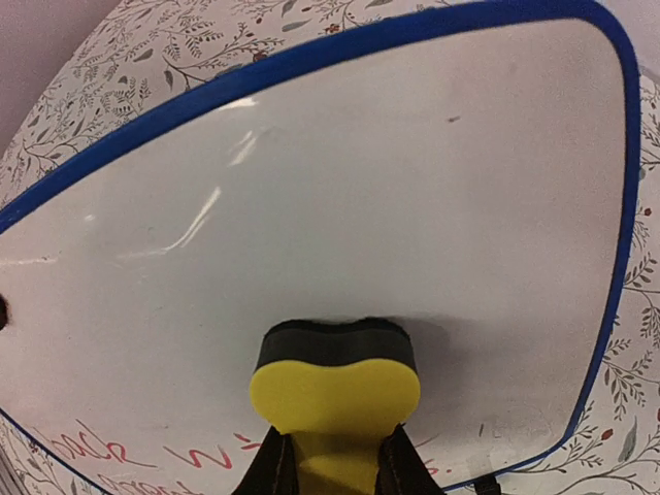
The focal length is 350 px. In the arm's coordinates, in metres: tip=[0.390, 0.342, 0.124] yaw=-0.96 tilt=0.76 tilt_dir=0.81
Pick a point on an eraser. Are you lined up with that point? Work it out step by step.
Eraser: at (335, 388)
Going straight down, the gripper lands at: (336, 426)
Gap right in the picture ≈ 0.005 m
Gap up in the picture ≈ 0.015 m
Picture right, in the arm's axes = (cos(yaw), sin(yaw)) = (cos(-0.96), sin(-0.96)) = (0.574, -0.819)
Picture up, in the arm's axes = (-sin(yaw), cos(yaw)) = (0.819, 0.574)
Move = gap right · picture right + gap up · picture up = 0.005 · (0.574, -0.819) + 0.015 · (0.819, 0.574) = (0.015, 0.005) m
Goal = tip + move = (0.390, 0.342) + (0.015, 0.005) = (0.405, 0.347) m
Distance to move = √(0.015² + 0.005²) = 0.016 m
Lined up (within 0.02 m)? 0.016 < 0.02, so yes
